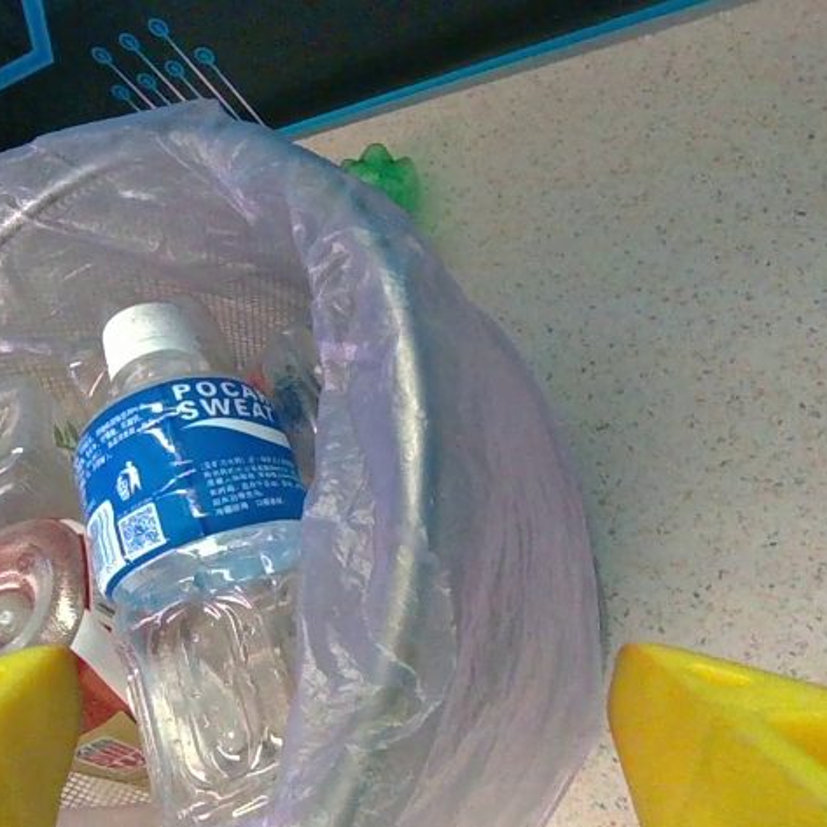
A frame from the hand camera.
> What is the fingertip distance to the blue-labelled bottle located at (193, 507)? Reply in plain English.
Measured from the fingertips, the blue-labelled bottle located at (193, 507) is 8.9 cm away.
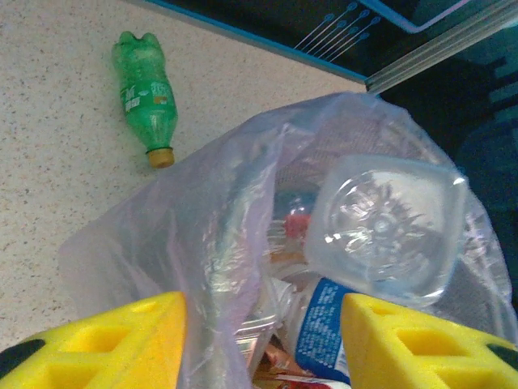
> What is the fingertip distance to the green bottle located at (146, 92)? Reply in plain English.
Measured from the fingertips, the green bottle located at (146, 92) is 32.6 cm away.
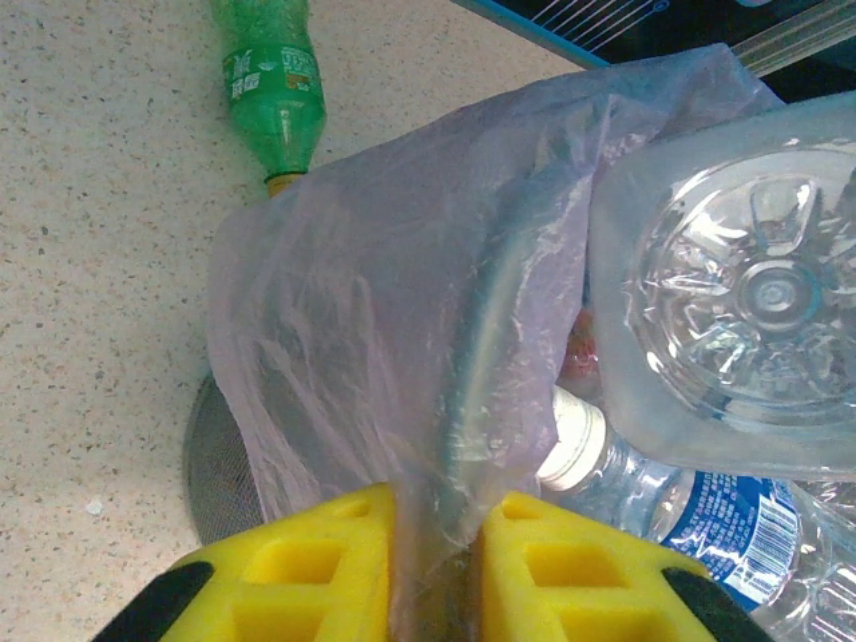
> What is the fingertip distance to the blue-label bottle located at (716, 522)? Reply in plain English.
Measured from the fingertips, the blue-label bottle located at (716, 522) is 10.3 cm away.
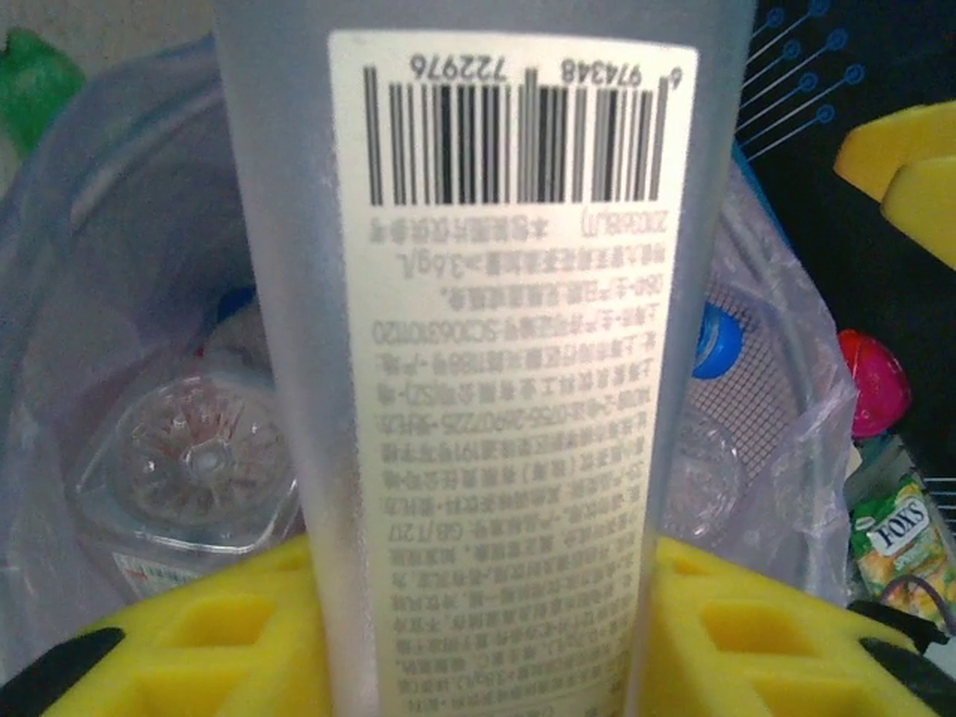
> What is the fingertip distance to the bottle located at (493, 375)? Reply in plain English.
Measured from the fingertips, the bottle located at (493, 375) is 5.1 cm away.
